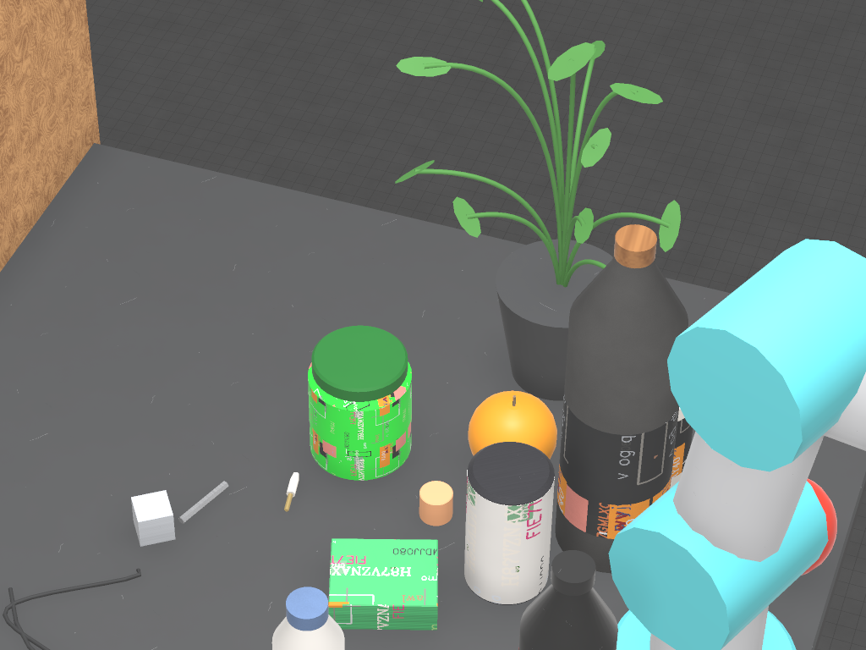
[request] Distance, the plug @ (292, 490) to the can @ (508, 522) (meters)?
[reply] 0.23 m
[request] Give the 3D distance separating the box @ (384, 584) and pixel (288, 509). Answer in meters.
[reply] 0.13 m
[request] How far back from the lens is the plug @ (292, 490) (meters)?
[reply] 1.99 m
